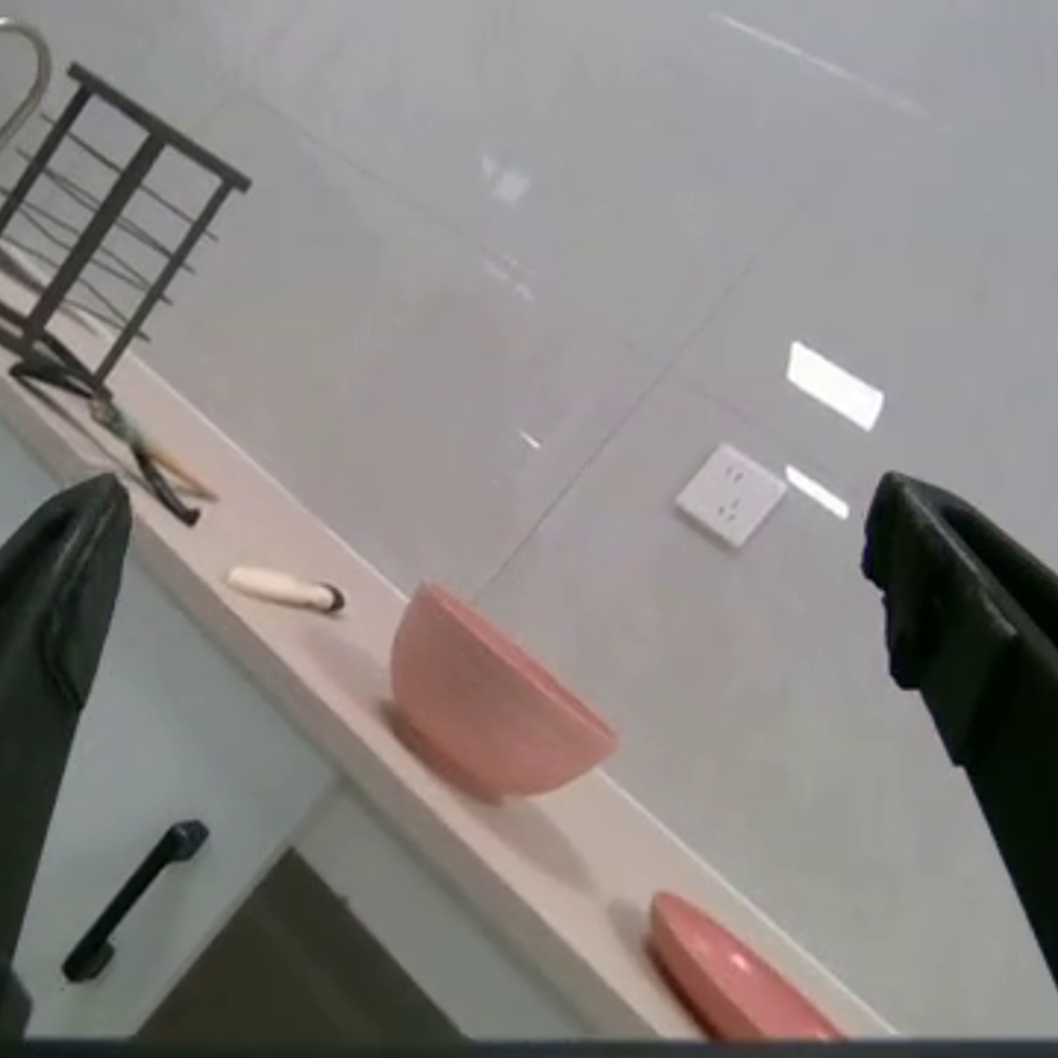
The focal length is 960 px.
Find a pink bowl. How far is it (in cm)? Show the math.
Position in the image: (495, 724)
Edges: (396, 638), (565, 783)
Size in the image = √((565 - 396)² + (783 - 638)²) = 223 px
Physical size ≈ 12.1 cm
Depth = focal length × physical size / size in the image = 960 × 12.1 / 223 = 52.1 cm
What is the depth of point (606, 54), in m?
1.18
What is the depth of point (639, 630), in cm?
102.1
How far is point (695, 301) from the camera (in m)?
1.07
